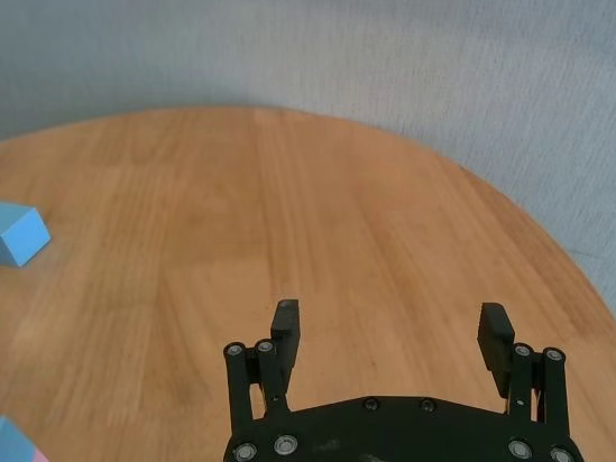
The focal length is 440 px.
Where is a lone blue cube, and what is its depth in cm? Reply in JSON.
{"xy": [20, 234], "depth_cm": 29.8}
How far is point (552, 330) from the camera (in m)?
0.293
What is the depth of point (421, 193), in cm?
40.2
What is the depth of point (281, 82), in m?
0.498
